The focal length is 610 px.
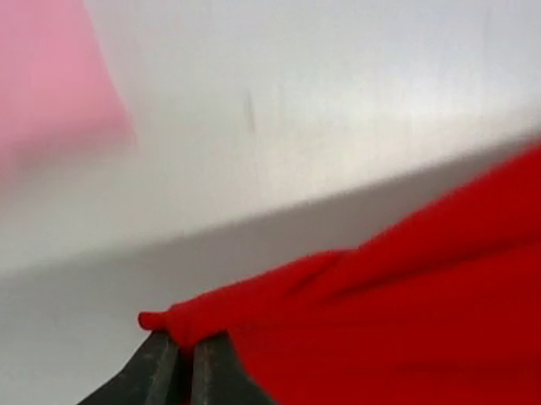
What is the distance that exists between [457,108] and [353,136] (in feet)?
0.190

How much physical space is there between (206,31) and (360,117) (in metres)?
0.089

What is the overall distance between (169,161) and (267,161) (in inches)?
1.96

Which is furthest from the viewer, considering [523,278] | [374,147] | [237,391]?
[374,147]

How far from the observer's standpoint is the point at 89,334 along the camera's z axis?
29.9cm

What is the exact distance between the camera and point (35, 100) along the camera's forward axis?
0.955 ft

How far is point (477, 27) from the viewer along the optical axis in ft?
1.099

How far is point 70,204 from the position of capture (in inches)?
11.65

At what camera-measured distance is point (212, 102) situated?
1.013 feet

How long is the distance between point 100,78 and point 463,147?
0.190m

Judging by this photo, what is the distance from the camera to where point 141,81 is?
0.990 ft

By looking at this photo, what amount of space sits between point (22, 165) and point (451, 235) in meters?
0.202

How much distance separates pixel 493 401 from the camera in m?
0.305

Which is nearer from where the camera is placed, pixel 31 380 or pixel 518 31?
pixel 31 380

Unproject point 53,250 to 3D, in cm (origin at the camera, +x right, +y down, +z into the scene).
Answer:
(-10.8, 2.3, 29.5)

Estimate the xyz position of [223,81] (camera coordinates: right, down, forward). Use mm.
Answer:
(-24, -59, 310)

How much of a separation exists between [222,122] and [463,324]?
0.150 meters

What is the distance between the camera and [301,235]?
0.319 m

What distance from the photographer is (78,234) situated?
0.297 m

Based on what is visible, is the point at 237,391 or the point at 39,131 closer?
the point at 237,391

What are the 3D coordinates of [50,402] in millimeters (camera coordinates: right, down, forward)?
(-113, 103, 296)

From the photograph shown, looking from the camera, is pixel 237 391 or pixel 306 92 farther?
pixel 306 92

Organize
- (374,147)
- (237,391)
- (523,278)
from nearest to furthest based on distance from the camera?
(237,391) → (523,278) → (374,147)
